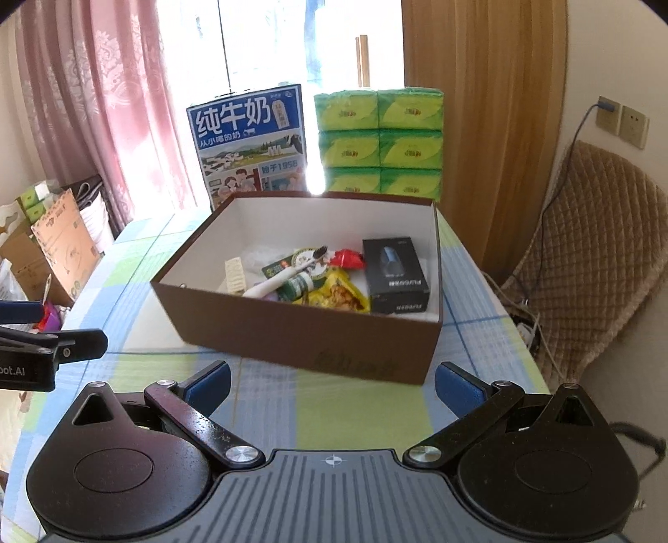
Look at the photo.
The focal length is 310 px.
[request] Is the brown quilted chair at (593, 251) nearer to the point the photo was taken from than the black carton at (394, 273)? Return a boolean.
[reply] False
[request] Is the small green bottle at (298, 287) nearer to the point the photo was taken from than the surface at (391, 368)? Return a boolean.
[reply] False
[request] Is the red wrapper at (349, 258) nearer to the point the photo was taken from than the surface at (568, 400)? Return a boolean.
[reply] False
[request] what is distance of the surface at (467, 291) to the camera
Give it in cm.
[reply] 46.4 cm.
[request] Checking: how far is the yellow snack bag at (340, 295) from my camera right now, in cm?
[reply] 44.9 cm.
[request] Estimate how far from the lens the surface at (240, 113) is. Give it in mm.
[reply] 511 mm.
